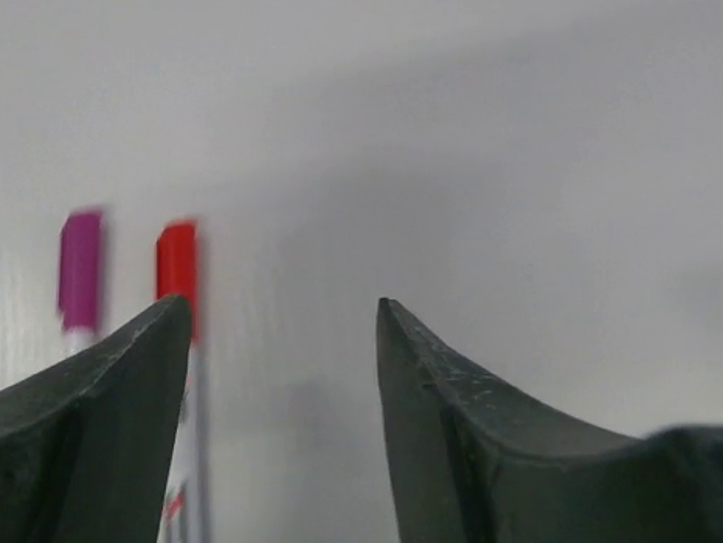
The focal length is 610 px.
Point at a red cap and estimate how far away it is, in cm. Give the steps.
Location: (179, 241)
Edge pixels: (157, 280), (196, 279)
Span in pixels = sqrt((196 - 157)^2 + (280 - 279)^2) = 39 px
Physical span: about 1.3 cm
Depth = focal length * physical span / span in pixels = 610 * 1.3 / 39 = 20.3 cm
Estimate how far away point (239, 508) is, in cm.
18.7
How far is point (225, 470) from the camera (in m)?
0.191
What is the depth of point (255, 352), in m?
0.204
